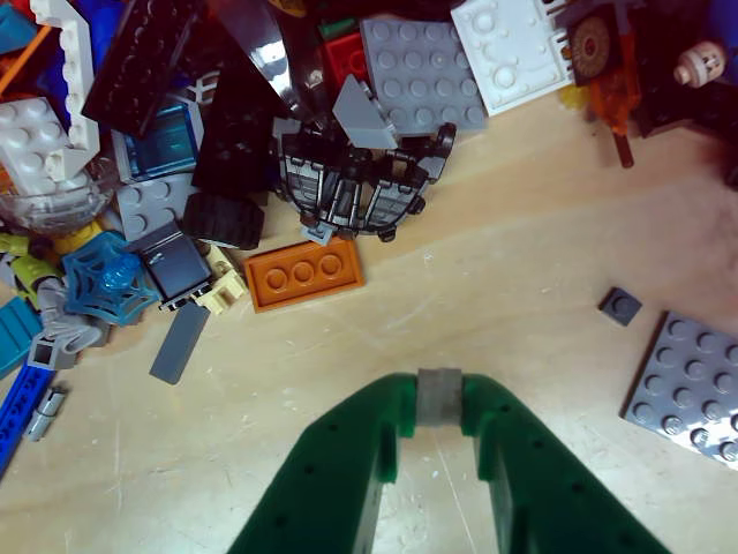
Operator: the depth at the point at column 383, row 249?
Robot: Approx. 14.8 cm
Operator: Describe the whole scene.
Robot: Many plastic building-toy pieces in mixed colours are piled along the top and left of the view, with a few lying apart on the right. Two gripper fingers reach in from the bottom edge, over a mostly clear area.
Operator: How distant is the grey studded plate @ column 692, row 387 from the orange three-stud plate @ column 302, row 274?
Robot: Approx. 14.0 cm
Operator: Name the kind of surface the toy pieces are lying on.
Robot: A light wooden surface
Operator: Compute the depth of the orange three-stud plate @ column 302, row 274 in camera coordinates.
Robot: Approx. 14.5 cm
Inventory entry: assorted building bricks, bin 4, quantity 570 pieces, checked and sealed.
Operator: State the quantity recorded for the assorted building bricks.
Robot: 570 pieces
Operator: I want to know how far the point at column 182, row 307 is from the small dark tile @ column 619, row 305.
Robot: Approx. 15.6 cm
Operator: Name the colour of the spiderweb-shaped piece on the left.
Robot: Blue
